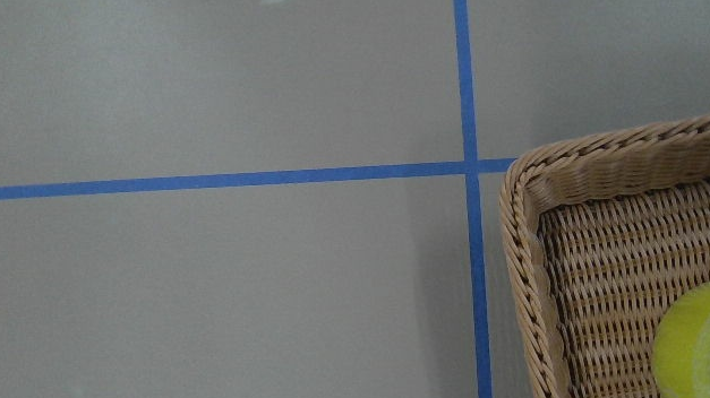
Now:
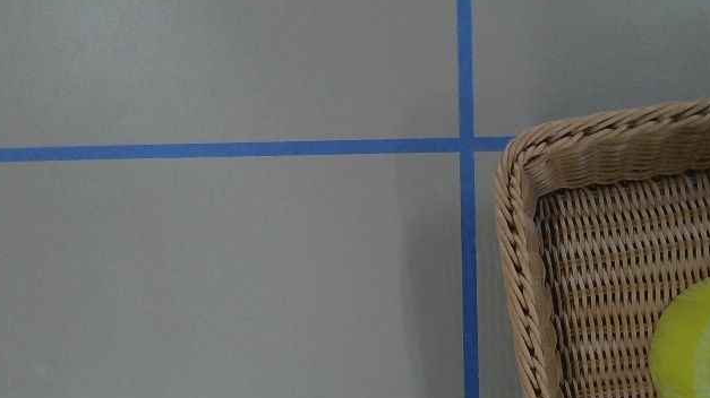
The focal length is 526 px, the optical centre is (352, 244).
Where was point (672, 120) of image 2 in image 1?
[659, 138]
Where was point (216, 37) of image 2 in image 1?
[236, 76]
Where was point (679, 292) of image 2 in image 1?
[677, 298]
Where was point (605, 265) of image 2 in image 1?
[605, 275]
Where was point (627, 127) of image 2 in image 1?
[619, 146]
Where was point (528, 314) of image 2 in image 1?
[536, 323]
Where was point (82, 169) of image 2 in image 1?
[113, 200]
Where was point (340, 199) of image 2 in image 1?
[355, 221]
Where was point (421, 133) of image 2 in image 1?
[428, 158]
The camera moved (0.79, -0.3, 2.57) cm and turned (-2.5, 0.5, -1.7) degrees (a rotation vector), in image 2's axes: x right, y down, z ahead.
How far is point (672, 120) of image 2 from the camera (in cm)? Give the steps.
Match in image 1: (659, 138)
Lens distortion: small
Without the rotation = (659, 138) rotated by (2.5, -0.5, 1.7) degrees = (659, 124)
Parallax in x = 659 − 672 = -13 px
Pixels from centre = 659 − 352 = 307 px
Depth = (focal length × move right − pixels from centre × move ahead) / parallax = (526 × 0.79 − 307 × 2.57) / (-13) = (415.54 − 788.99) / (-13) = -373.45 / (-13) = 28.7 cm
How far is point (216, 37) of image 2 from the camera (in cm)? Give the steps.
Match in image 1: (236, 76)
Lens distortion: small
Without the rotation = (236, 76) rotated by (2.5, -0.5, 1.7) degrees = (235, 46)
Parallax in x = 235 − 216 = 19 px
Pixels from centre = 235 − 352 = -117 px
Depth = (focal length × move right − pixels from centre × move ahead) / parallax = (526 × 0.79 − (-117) × 2.57) / 19 = (415.54 − (-300.69)) / 19 = 716.23 / 19 = 37.7 cm
